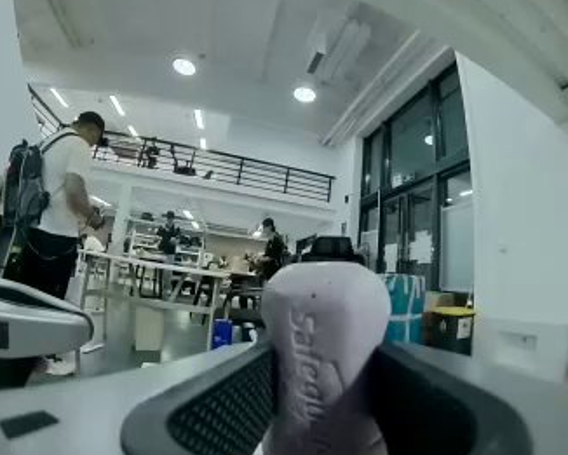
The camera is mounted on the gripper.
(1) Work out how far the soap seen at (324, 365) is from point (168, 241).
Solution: about 5.68 m
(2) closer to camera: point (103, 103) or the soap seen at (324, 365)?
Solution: the soap seen at (324, 365)
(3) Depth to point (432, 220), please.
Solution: about 3.48 m
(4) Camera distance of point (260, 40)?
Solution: about 4.56 m
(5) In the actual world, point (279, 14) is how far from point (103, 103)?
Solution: about 5.41 m
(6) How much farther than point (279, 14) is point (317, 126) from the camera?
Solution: about 2.54 m
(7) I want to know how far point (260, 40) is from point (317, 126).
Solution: about 2.59 m
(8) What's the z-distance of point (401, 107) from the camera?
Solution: about 4.62 m
